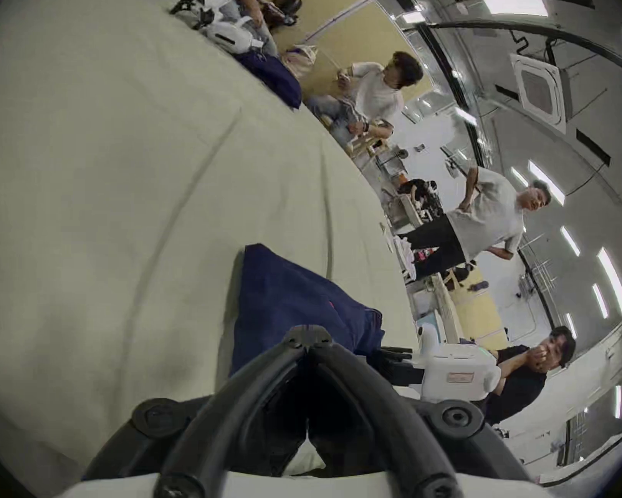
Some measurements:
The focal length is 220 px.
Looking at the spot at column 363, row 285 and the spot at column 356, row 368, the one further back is the spot at column 363, row 285.
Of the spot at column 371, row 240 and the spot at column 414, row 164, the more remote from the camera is the spot at column 414, row 164.
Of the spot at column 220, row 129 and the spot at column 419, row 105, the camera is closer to the spot at column 220, row 129.
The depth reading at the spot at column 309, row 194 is 18.7 inches.
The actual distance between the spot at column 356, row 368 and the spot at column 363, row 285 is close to 17.8 inches.
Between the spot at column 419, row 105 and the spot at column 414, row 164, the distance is 86.3 inches.
